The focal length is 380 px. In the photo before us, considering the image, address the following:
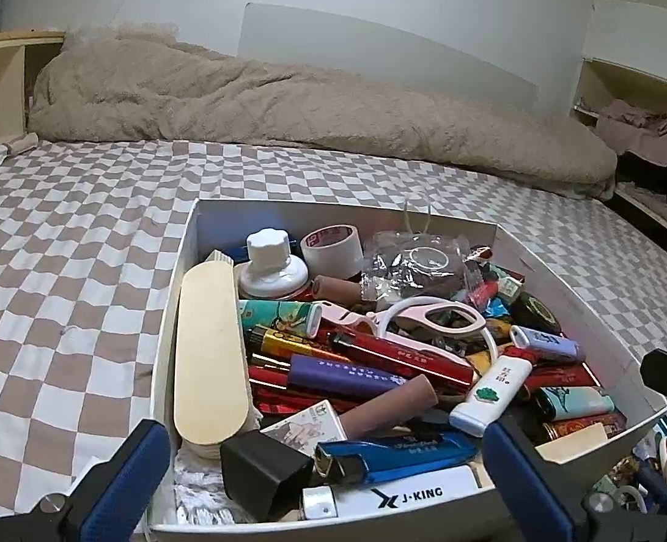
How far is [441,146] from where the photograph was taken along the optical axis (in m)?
0.980

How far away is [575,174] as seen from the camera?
1.070 m

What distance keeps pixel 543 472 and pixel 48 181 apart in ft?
2.469

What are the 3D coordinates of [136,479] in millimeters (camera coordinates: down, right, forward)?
(53, -52, 77)

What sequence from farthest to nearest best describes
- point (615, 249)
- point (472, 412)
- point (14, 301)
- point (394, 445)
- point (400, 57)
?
point (400, 57)
point (615, 249)
point (14, 301)
point (472, 412)
point (394, 445)

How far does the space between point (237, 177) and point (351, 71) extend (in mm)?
744

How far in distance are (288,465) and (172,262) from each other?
34.5cm

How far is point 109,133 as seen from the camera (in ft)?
2.434

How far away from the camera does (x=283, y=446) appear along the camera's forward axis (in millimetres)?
134

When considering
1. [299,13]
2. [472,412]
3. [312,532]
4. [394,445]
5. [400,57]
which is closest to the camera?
[312,532]

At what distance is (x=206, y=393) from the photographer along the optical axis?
5.89 inches

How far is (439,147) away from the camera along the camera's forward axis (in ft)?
3.211

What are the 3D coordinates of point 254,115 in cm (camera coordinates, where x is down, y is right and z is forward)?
(-39.5, -19.3, 87.5)

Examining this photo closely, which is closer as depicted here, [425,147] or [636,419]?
[636,419]

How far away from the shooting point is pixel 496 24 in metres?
1.125

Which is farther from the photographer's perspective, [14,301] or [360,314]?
[14,301]

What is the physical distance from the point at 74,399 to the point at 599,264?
91.1cm

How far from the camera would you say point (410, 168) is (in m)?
0.944

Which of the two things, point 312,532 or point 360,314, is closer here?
point 312,532

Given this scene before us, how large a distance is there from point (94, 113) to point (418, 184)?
2.596ft

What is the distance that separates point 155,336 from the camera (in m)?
0.303

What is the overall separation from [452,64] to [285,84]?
666 mm

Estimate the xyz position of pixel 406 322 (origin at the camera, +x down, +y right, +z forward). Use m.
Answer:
(0.034, 0.048, 0.245)
